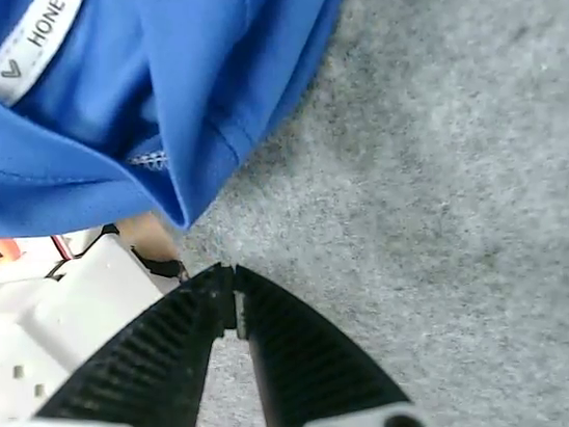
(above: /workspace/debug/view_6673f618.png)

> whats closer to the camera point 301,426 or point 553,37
point 301,426
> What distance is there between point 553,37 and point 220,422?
24.8cm
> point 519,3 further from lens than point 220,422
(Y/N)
N
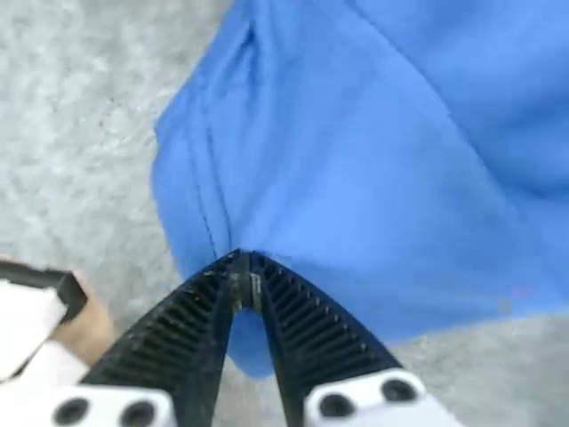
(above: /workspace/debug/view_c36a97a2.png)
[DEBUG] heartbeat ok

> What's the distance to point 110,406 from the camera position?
7.2cm
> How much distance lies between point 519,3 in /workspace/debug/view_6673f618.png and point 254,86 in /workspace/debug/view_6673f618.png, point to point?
6.5cm
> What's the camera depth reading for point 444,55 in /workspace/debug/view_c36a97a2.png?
11.2cm
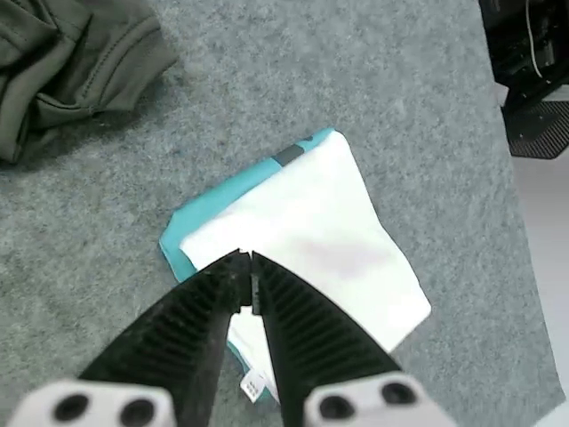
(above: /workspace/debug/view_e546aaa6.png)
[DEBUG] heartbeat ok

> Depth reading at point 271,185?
26.0cm
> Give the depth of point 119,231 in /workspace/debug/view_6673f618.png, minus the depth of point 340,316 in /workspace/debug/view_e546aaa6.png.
10.2cm
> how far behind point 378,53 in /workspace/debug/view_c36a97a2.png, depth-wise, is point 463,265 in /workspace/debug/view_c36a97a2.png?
2.4cm
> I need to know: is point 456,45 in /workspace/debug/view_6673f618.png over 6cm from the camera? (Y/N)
Y
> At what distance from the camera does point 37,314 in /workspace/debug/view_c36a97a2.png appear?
13.4cm
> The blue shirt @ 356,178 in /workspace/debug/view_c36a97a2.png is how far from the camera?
12.3cm
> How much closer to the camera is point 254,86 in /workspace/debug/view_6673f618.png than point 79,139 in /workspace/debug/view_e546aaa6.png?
11.0cm
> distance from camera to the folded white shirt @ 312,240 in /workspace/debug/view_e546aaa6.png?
26.4cm
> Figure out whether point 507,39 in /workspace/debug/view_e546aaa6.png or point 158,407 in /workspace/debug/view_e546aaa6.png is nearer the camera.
point 158,407 in /workspace/debug/view_e546aaa6.png
